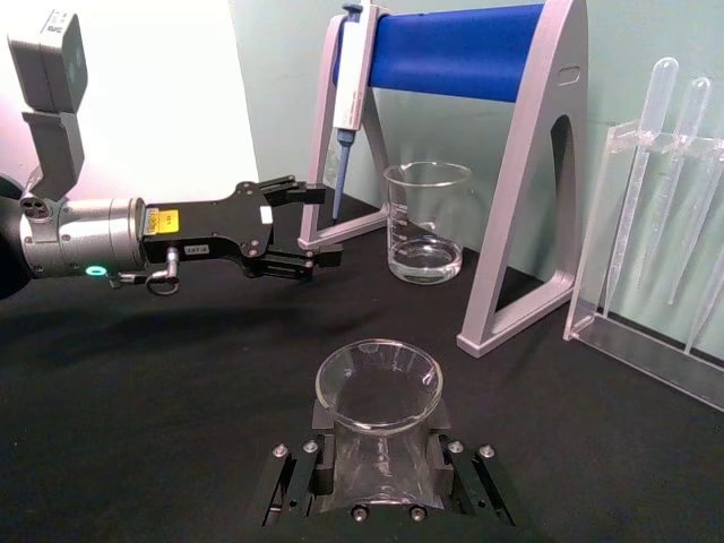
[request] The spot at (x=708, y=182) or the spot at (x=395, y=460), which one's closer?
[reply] the spot at (x=395, y=460)
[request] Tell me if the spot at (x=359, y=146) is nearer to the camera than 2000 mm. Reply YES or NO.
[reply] YES
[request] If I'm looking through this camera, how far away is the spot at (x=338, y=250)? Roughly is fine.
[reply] around 339 mm
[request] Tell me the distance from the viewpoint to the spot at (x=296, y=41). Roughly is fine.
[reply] around 747 mm
